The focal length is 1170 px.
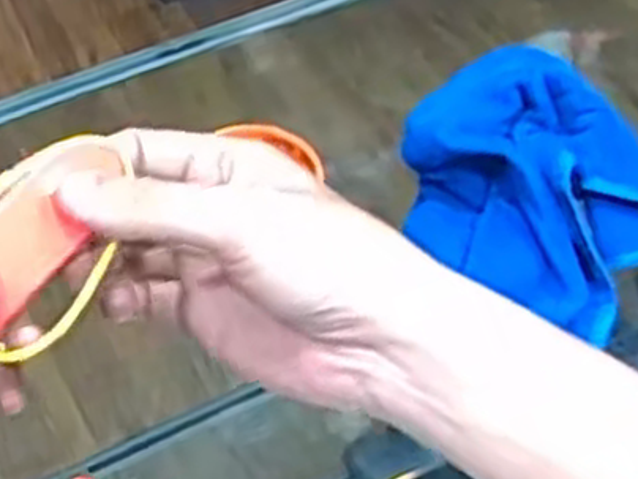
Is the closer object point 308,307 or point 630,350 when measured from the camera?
point 308,307

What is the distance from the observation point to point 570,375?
38.7 cm

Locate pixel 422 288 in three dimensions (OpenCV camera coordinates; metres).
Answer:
(0.033, 0.016, 0.382)

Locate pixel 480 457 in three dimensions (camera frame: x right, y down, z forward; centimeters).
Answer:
(5.2, 7.0, 38.4)

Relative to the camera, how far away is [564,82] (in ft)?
1.587

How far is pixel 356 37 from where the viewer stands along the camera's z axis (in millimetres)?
2436

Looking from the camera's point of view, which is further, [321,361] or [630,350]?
[630,350]

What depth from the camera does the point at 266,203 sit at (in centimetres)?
36.5

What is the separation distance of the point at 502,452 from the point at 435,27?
2.198 metres

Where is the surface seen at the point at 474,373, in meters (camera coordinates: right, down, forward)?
(0.050, 0.043, 0.379)

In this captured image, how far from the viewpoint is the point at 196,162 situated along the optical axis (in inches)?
16.23

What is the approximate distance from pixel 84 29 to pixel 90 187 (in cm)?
235.6

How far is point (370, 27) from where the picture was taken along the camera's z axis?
96.54 inches

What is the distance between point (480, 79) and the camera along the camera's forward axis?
492 mm

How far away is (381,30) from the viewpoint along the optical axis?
8.070 ft

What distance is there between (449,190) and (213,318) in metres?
0.152

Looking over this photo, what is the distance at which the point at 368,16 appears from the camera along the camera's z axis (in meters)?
2.446

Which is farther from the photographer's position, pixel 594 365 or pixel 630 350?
pixel 630 350

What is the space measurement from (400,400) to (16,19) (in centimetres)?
235.8

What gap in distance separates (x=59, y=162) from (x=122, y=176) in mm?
21

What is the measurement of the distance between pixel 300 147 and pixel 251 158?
6.56 inches
